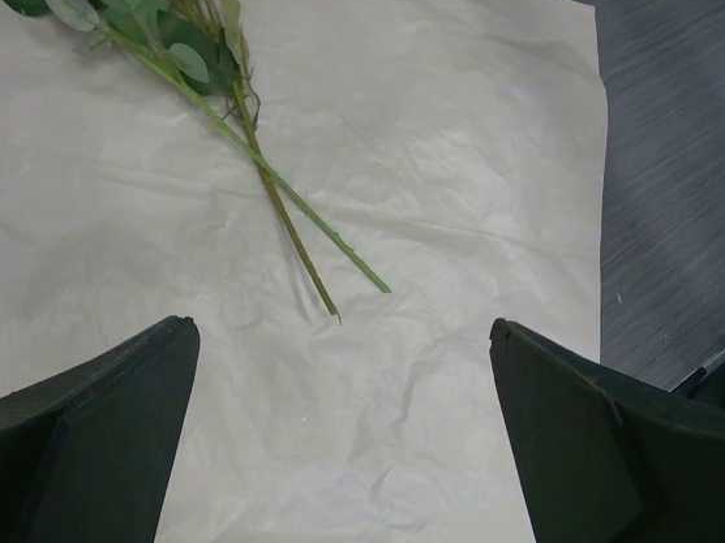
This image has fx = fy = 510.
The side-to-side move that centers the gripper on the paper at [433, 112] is 8 centimetres to the right.
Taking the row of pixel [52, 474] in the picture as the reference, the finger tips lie above it.
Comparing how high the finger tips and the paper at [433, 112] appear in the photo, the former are lower.
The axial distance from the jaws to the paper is 31 centimetres.
